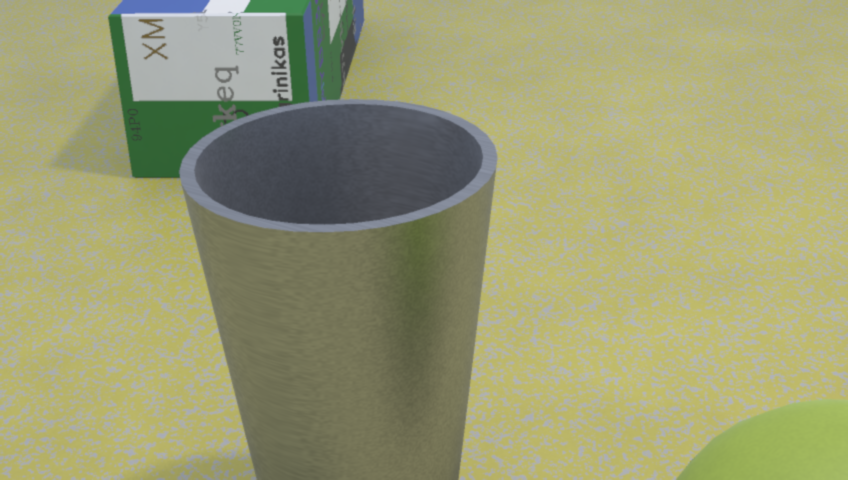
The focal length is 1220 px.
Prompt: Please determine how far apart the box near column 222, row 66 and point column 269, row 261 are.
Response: 226 mm

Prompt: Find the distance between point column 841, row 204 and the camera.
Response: 435 mm

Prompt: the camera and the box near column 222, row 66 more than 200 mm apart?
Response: yes

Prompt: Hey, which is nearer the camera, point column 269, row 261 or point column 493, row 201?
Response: point column 269, row 261

